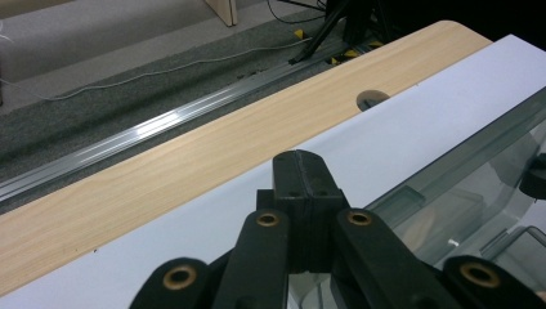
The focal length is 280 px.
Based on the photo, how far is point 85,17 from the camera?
1.676 metres

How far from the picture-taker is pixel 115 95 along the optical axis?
4.306 ft

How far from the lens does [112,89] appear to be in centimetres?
133.7

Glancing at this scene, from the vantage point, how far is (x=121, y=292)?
229mm

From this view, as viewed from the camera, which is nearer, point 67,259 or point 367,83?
point 67,259

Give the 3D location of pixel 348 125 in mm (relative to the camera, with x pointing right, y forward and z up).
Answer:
(87, 324, 34)

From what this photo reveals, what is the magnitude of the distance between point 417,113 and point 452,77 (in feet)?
0.290

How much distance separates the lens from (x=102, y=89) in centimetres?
133.7

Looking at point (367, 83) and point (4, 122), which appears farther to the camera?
point (4, 122)

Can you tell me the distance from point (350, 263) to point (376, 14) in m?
1.371

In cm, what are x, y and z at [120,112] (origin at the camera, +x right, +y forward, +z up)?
(-69.1, 125.7, 19.0)

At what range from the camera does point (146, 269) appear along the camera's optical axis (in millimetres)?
239

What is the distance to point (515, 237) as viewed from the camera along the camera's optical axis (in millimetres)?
228

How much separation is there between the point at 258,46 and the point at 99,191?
4.441ft

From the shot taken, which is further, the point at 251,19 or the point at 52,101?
the point at 251,19

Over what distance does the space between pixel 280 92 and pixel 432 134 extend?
19.6cm

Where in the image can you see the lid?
(475, 155)

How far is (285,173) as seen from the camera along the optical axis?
9.7 cm
